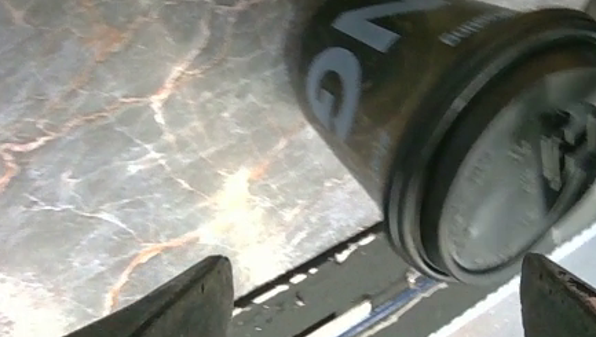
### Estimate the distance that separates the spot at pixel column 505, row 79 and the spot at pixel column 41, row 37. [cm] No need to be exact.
Roughly 13 centimeters.

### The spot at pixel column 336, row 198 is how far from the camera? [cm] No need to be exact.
Estimated at 28 centimeters.

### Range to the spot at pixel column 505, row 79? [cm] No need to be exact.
Depth: 15 centimeters.

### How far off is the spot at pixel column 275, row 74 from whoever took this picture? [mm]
232 millimeters or so.

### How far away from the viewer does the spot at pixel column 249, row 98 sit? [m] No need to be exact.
Depth: 0.23 meters.

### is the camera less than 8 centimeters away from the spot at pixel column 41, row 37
No

